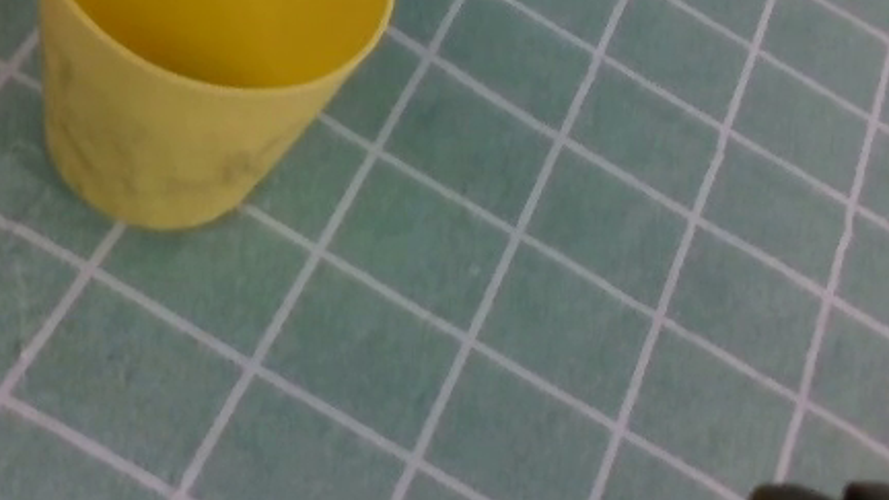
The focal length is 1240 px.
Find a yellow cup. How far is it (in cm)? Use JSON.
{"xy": [208, 31], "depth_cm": 34.2}
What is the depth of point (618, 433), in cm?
35.4
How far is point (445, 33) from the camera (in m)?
0.402
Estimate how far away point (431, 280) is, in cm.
35.6
